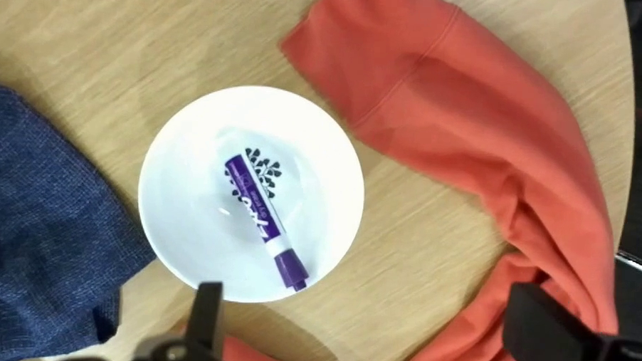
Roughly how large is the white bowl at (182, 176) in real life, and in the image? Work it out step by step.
Real span: about 14.7 cm
Edge pixels: (138, 194), (364, 194)
Span in pixels = 364 - 138 = 226 px
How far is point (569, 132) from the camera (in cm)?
37.1
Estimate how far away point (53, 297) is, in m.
0.404
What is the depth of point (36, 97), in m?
0.373
